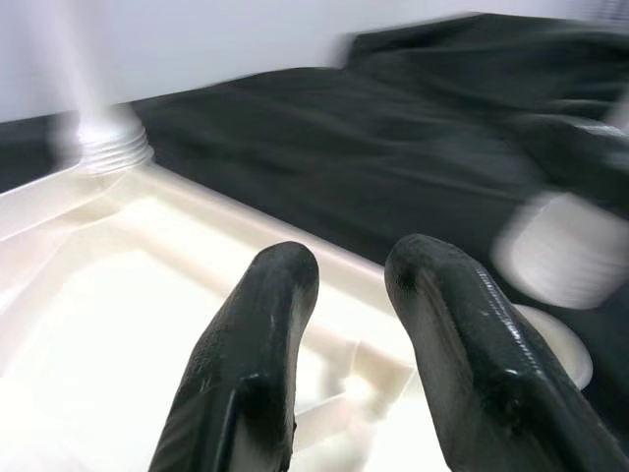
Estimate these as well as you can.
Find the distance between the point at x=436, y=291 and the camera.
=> 7.1 cm.
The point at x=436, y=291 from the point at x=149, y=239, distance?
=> 25.7 cm.
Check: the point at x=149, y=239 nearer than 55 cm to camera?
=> Yep.
